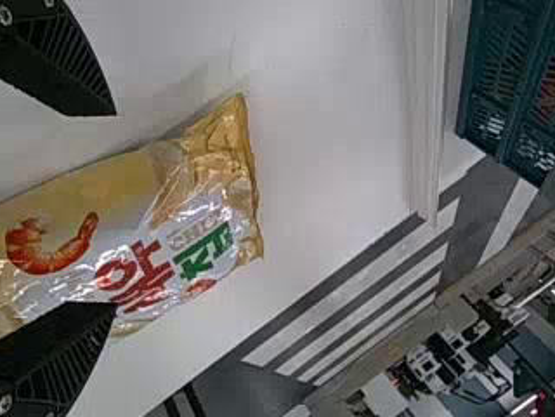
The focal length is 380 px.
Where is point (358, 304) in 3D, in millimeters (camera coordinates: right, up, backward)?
(796, -961, -3832)

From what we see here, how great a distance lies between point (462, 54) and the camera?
1.353ft

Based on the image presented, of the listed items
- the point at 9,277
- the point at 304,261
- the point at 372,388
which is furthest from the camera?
the point at 372,388

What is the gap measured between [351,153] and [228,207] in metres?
0.191

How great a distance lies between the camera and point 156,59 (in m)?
0.229

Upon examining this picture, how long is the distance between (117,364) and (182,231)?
0.956 ft

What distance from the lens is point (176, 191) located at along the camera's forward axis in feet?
0.776

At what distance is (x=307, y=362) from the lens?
14.476 feet

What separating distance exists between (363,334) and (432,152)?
16.057 feet

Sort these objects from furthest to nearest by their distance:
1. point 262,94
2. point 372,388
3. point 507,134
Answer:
1. point 372,388
2. point 507,134
3. point 262,94

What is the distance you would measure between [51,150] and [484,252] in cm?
619.4

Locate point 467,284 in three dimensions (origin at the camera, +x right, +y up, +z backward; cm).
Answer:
(292.1, -116.8, -604.3)

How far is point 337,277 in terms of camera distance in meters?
2.958

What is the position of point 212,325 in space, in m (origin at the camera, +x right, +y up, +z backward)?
(-0.091, -0.163, -0.519)

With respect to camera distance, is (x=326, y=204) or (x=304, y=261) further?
(x=304, y=261)

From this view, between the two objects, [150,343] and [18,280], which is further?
[150,343]

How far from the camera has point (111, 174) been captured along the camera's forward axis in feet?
0.754

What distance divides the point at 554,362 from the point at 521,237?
881.2 centimetres

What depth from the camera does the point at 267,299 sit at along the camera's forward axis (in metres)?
0.563

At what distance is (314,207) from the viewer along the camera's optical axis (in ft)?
1.493

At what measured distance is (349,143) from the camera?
406 millimetres

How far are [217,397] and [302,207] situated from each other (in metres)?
3.528

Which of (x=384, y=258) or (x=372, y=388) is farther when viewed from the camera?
(x=372, y=388)
